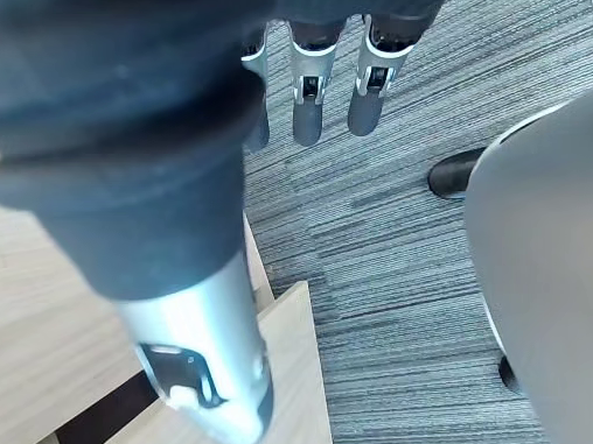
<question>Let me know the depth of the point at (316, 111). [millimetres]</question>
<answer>176mm</answer>
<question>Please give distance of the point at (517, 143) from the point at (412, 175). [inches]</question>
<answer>17.9in</answer>
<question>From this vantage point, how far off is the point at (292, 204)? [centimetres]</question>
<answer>68.1cm</answer>
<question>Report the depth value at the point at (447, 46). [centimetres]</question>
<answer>55.4cm</answer>
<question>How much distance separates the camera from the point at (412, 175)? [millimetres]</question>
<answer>599mm</answer>
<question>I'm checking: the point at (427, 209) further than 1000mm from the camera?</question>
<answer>no</answer>
